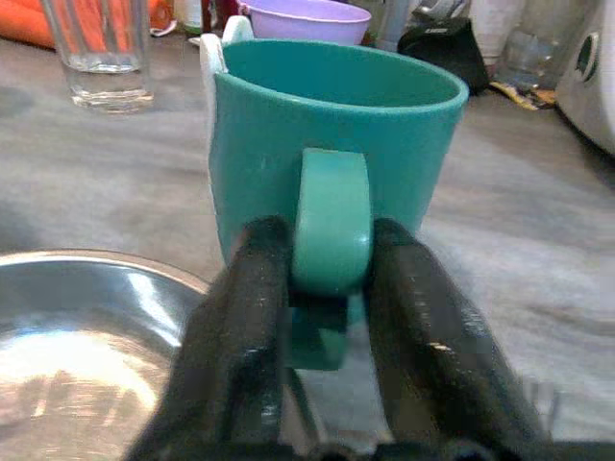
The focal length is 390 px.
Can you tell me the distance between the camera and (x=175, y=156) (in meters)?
0.258

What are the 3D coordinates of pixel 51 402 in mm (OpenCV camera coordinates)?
(-80, 55, 120)

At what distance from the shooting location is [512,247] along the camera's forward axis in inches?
8.33

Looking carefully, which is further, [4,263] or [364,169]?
[4,263]

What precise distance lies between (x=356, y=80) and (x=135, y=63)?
0.657 ft

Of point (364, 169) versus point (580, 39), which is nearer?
point (364, 169)

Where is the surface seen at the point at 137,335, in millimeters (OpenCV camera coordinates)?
(-60, 39, 136)

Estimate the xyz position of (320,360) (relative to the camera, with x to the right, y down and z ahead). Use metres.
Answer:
(0.003, 0.035, 0.102)

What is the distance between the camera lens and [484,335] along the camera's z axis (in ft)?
0.198

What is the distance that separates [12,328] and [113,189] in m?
0.106

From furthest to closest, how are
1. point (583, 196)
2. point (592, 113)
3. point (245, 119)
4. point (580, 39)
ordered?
point (580, 39) > point (592, 113) > point (583, 196) > point (245, 119)

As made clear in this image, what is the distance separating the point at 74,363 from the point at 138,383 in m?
0.023

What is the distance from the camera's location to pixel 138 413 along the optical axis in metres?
0.121

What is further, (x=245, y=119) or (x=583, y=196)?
(x=583, y=196)

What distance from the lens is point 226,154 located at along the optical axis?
0.121 m

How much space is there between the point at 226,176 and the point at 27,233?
119 millimetres

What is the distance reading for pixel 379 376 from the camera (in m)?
0.084

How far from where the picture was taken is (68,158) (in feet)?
0.796

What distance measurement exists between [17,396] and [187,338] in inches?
3.70

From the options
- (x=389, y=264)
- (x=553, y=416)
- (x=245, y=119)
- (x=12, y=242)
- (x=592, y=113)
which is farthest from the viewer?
(x=592, y=113)

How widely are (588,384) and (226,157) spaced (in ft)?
0.509

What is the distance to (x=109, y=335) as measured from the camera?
136mm

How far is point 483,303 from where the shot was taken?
0.572ft
